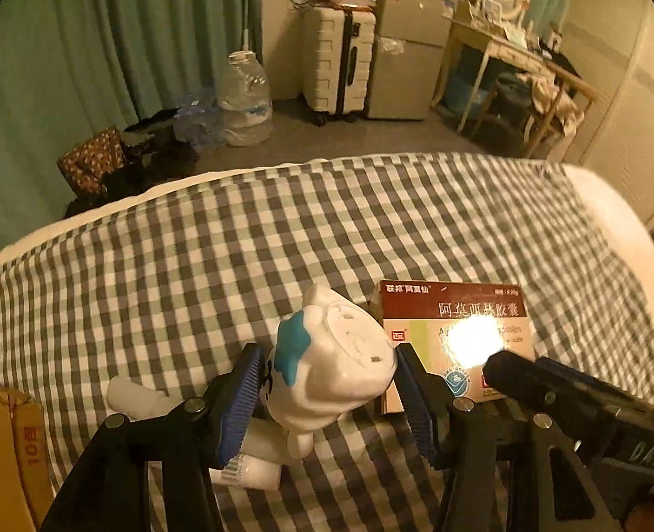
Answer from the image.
Give a pixel on a white toy, and its distance along the optical axis in centimetres. -> x=333, y=368, 9.3 cm
Locate a grey-and-white checked cloth and estimate the distance from the camera (centimetres). -> x=291, y=237, 18.5 cm
Depth estimate for the bed at pixel x=198, y=261, please. -> 17.4 cm
